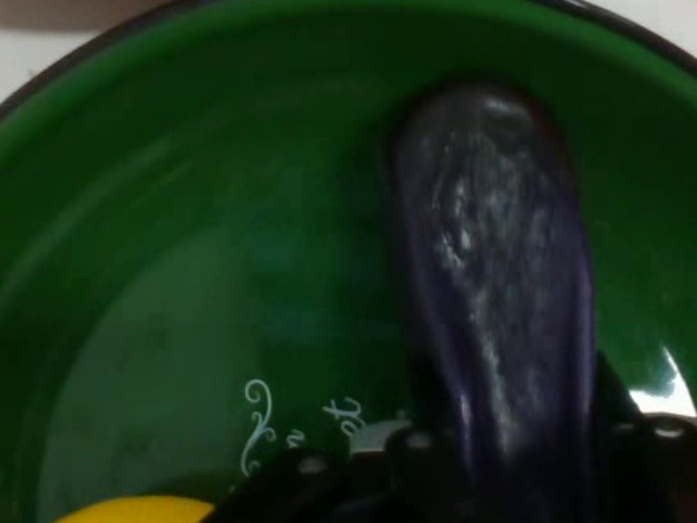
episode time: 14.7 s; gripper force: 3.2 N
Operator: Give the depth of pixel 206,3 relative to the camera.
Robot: 197 mm.
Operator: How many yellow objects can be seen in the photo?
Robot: There is one yellow object, partly in view.
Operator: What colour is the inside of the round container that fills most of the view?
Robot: Green
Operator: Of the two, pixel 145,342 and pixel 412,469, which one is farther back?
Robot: It would be pixel 145,342.
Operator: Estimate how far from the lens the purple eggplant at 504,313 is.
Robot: Estimated at 171 mm.
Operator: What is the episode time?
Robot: The episode time is 14.7 s.
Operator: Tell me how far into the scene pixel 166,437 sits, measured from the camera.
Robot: About 220 mm.
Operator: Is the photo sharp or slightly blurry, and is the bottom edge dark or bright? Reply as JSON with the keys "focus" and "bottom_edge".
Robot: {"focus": "slightly blurry", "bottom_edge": "dark"}
